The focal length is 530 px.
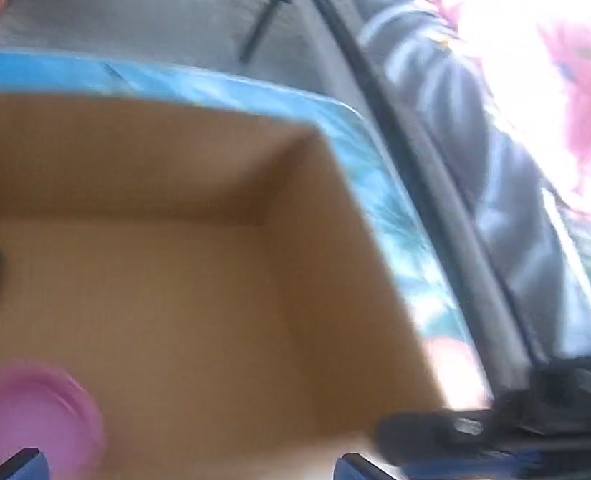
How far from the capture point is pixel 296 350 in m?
0.371

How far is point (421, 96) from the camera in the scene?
2.380ft

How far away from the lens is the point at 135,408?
0.940 ft

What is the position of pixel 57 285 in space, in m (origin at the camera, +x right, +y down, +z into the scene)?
(-0.148, 0.026, 0.312)

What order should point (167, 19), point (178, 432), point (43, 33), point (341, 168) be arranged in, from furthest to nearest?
point (167, 19), point (43, 33), point (341, 168), point (178, 432)

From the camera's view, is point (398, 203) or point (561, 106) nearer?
point (398, 203)

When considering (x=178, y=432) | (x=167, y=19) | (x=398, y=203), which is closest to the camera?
(x=178, y=432)

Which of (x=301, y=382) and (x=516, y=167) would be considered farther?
(x=516, y=167)

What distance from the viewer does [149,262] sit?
1.174ft

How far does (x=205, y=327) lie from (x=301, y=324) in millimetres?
76

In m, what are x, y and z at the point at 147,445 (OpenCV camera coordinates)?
(-0.082, 0.115, 0.276)

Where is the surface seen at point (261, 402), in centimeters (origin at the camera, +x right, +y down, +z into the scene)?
(-2.0, 10.3, 33.0)

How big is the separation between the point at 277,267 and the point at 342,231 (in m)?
0.079

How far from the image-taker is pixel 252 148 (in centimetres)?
36.2

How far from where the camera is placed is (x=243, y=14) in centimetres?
171.4

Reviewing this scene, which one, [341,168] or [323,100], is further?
[323,100]

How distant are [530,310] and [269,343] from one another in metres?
0.310

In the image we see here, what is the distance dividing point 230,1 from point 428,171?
1315mm

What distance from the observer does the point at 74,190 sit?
0.331 m

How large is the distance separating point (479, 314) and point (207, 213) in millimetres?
339

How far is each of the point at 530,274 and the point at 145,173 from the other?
0.400 m

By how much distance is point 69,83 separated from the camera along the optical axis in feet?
1.462

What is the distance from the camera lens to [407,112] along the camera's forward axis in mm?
770
